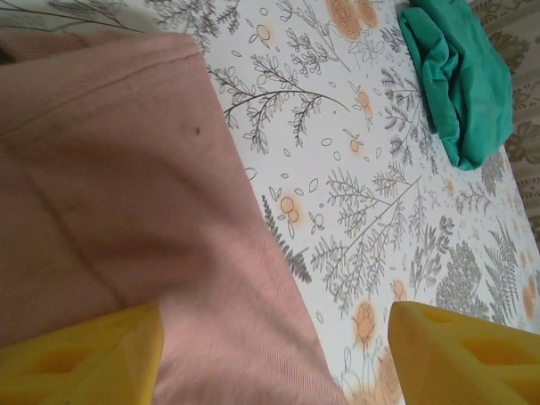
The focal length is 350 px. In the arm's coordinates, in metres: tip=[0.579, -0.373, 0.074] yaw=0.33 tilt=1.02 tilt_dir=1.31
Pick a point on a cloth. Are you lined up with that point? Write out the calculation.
Cloth: at (465, 79)
Spot straight below the gripper: (214, 318)
Offset right in the image ~ 0.252 m
Offset up in the image ~ 0.208 m
Image right, in the arm's axes = (cos(yaw), sin(yaw)) = (cos(0.33), sin(0.33)) = (0.946, 0.324)
Image up, in the arm's axes = (-sin(yaw), cos(yaw)) = (-0.324, 0.946)
Move = offset right * image right + offset up * image up = 0.252 * (0.946, 0.324) + 0.208 * (-0.324, 0.946) = (0.171, 0.278) m
New position = tip + move = (0.579, -0.373) + (0.171, 0.278) = (0.750, -0.095) m
Distance to move = sqrt(0.171**2 + 0.278**2) = 0.326 m
Lined up (within 0.02 m)? 0.326 >= 0.02, so no
